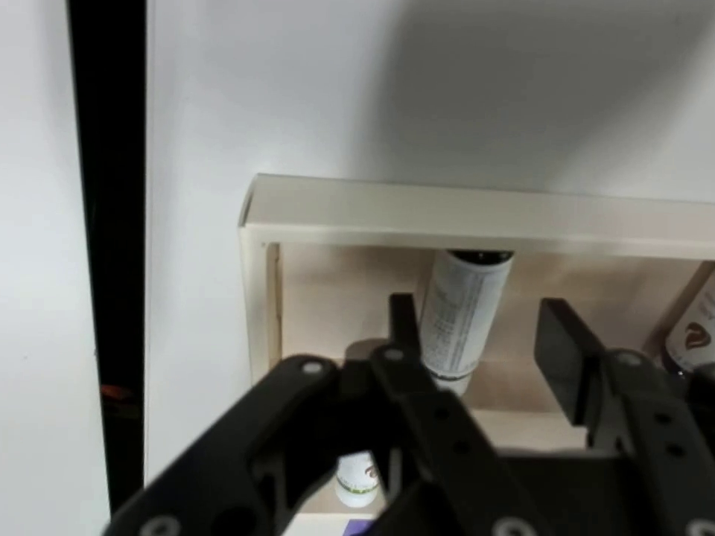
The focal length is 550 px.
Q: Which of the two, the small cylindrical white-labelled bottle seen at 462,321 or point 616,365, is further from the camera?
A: The small cylindrical white-labelled bottle seen at 462,321.
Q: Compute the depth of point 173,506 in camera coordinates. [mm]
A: Around 82 millimeters.
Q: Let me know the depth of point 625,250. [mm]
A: Around 157 millimeters.
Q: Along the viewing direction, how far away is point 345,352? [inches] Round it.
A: Around 9 inches.
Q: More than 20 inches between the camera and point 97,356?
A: No.
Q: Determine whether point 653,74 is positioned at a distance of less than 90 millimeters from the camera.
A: No.
